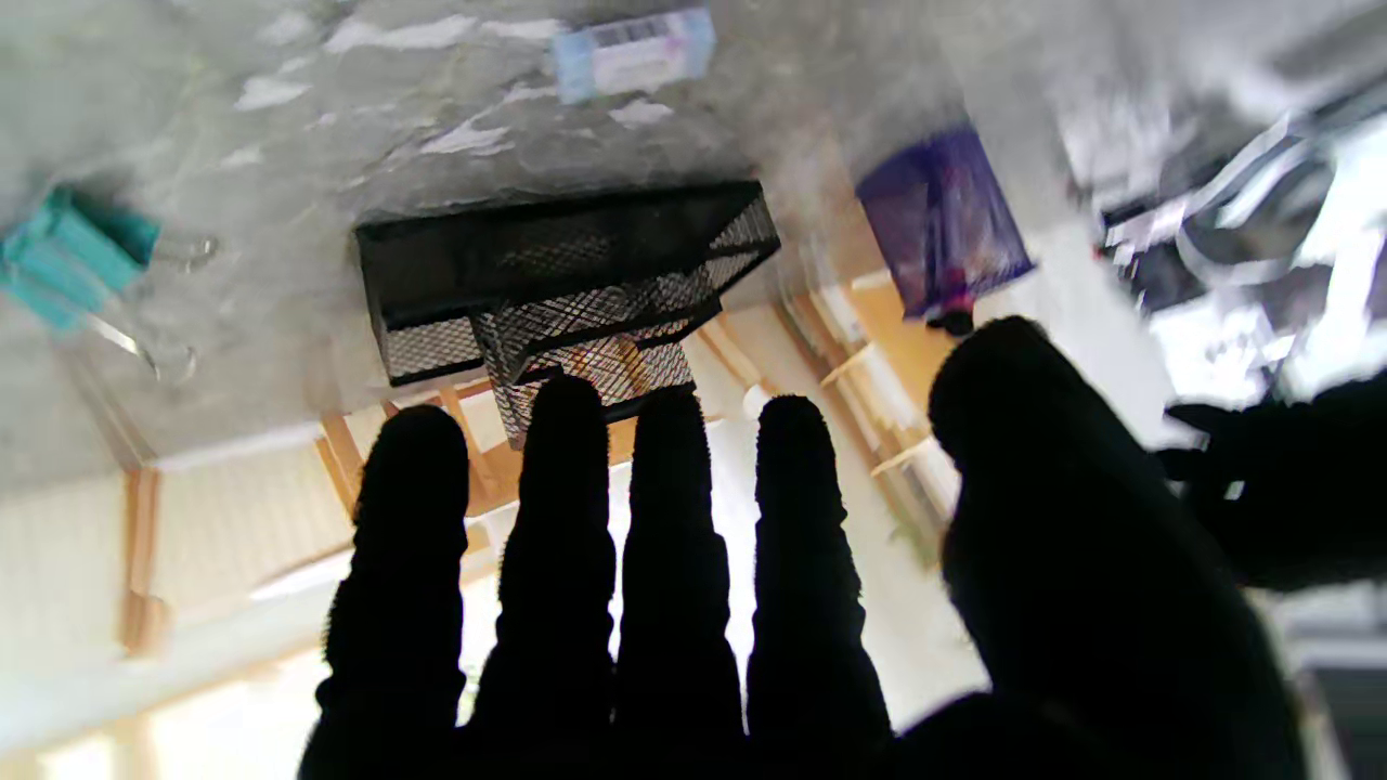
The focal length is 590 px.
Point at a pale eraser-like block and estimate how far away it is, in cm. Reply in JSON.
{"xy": [635, 53], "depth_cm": 19.4}
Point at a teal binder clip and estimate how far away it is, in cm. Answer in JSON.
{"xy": [64, 256], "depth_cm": 17.4}
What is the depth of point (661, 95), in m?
0.22
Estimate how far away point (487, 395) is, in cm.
54.8
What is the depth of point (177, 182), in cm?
17.8
